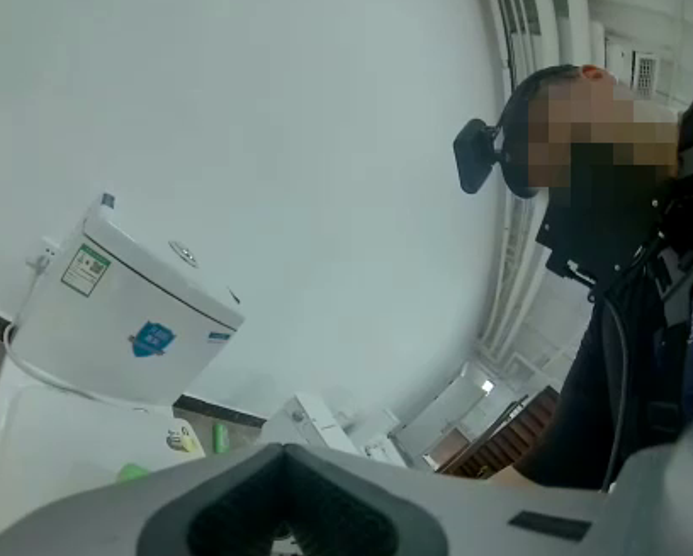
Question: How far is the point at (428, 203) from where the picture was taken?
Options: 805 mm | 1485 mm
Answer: 1485 mm

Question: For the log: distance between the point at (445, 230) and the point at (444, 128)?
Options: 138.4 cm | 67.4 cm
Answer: 67.4 cm

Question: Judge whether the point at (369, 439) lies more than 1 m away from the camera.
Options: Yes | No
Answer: Yes

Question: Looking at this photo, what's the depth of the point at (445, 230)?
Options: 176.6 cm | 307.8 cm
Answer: 176.6 cm

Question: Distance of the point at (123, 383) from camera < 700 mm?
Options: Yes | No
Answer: Yes

